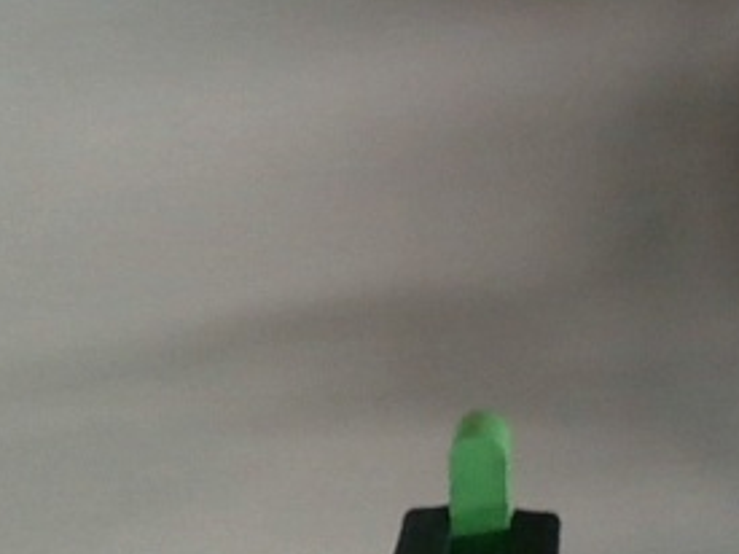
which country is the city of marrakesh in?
marrakesh is in morocco.
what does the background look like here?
it's a plain, blurry grey surface with some soft darker shadows across it.
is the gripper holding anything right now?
no, it doesn't look like it's holding or touching anything.
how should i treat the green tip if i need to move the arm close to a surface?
bring it in slowly and gently so the tip doesn't get bumped or scraped.
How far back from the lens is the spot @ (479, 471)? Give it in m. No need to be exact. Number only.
0.15
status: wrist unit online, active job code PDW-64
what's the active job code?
the active job code is PDW-64.
